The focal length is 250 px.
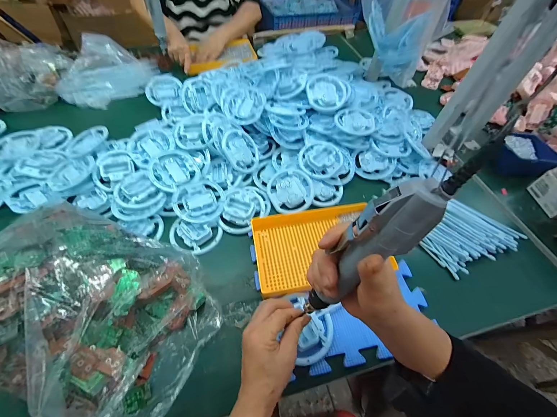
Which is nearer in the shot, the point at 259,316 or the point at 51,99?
the point at 259,316

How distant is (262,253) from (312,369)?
20.5cm

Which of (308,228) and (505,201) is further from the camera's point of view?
(505,201)

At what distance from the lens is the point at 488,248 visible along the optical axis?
0.520m

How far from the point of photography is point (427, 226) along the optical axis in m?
0.196

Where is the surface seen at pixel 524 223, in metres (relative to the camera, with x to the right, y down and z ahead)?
(0.575, 0.034, 0.591)

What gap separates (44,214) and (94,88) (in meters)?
0.517

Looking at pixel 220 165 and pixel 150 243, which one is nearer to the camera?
pixel 150 243

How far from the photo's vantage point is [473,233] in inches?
20.78

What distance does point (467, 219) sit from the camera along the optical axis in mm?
548

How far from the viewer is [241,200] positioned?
53.8cm

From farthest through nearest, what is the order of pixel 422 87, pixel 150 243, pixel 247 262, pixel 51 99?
pixel 422 87, pixel 51 99, pixel 247 262, pixel 150 243

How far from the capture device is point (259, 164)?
25.02 inches

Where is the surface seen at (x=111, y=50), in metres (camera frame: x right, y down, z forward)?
(-0.478, -0.452, 0.725)

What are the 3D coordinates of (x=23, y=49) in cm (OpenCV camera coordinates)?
(-74.8, -46.6, 74.2)

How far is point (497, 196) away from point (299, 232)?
0.533 m

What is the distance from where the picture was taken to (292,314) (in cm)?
33.0

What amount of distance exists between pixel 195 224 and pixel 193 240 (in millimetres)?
41

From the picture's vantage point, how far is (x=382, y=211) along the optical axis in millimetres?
195

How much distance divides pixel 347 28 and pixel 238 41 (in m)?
0.539

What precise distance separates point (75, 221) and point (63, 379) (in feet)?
0.767

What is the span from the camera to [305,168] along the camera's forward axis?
603 millimetres

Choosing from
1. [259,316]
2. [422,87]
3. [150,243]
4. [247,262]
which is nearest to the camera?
[259,316]
